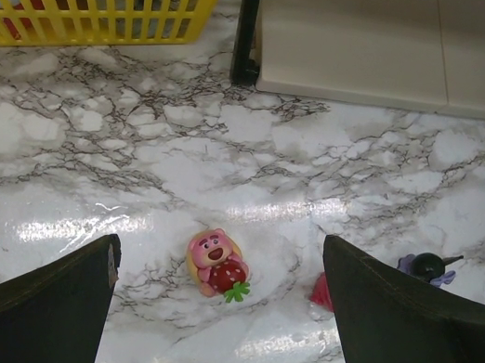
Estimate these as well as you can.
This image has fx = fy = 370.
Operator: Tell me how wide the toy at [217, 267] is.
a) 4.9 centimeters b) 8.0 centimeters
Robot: a)
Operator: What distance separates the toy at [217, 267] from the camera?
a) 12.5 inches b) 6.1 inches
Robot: a)
